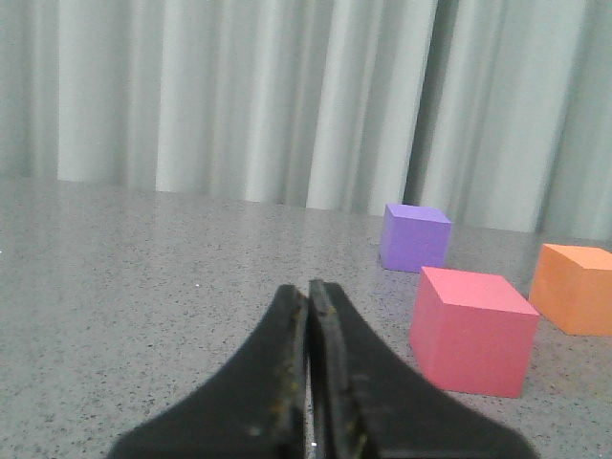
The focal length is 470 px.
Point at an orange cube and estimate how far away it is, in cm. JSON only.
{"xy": [572, 277], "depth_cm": 40.8}
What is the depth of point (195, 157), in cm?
72.3
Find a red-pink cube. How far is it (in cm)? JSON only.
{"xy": [474, 325], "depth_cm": 29.4}
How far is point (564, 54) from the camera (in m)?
0.67
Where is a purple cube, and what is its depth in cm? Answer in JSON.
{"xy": [415, 238], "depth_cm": 49.3}
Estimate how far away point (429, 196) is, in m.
0.72
